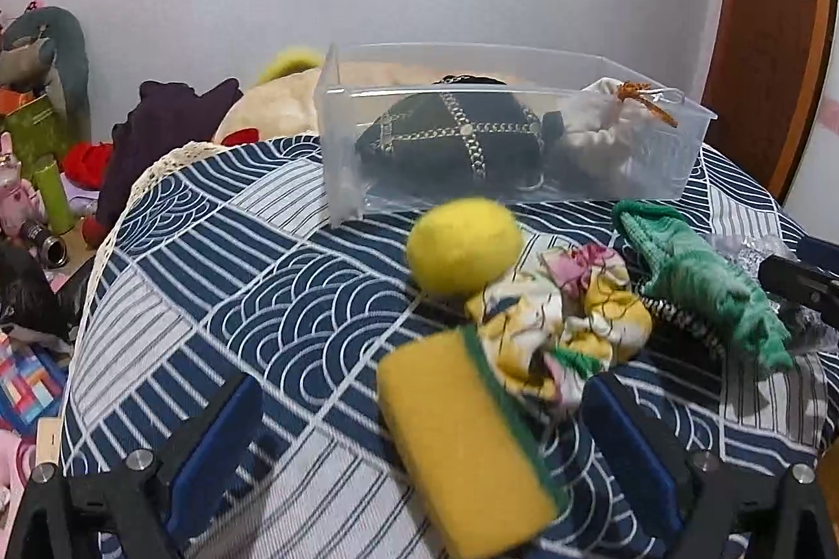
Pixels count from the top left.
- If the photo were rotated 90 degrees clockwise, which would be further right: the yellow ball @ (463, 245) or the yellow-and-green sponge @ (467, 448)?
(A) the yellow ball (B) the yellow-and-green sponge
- A
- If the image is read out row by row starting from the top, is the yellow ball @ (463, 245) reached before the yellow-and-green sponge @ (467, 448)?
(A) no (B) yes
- B
